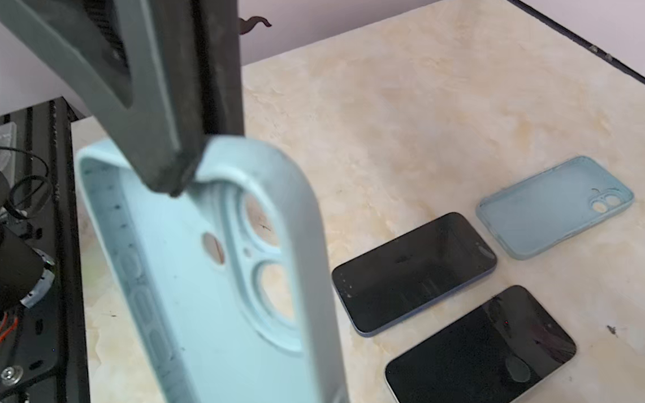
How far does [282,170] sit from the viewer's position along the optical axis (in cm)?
6.2

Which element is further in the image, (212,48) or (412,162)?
(412,162)

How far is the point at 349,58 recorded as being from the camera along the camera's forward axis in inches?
23.21

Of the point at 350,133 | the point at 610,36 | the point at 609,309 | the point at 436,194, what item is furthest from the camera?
the point at 610,36

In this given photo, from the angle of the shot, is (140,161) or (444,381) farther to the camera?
(444,381)

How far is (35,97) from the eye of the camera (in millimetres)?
589

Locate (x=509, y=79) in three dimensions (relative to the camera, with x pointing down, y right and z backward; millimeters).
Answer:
(-155, 257, -520)

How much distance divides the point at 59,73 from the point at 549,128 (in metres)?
0.49

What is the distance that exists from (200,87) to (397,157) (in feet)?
1.28

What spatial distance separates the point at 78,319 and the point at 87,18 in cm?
34.7

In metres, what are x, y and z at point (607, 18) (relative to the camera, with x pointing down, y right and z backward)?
(-0.246, 0.415, -0.547)

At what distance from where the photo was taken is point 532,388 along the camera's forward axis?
0.900 feet

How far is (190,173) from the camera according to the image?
0.238ft

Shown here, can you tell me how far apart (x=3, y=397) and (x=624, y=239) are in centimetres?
56.6

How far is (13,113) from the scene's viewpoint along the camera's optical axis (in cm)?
58.2

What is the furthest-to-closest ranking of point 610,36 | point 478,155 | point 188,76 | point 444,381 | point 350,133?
point 610,36 > point 350,133 > point 478,155 > point 444,381 > point 188,76

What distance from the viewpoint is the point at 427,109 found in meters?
0.50

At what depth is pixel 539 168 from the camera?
414 mm

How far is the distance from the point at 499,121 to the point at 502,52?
0.15 meters

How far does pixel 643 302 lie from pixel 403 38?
1.531 ft

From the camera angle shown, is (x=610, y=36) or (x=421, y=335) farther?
(x=610, y=36)

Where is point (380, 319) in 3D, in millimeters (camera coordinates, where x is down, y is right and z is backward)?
(96, 50, -317)

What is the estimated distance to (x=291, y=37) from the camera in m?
0.68
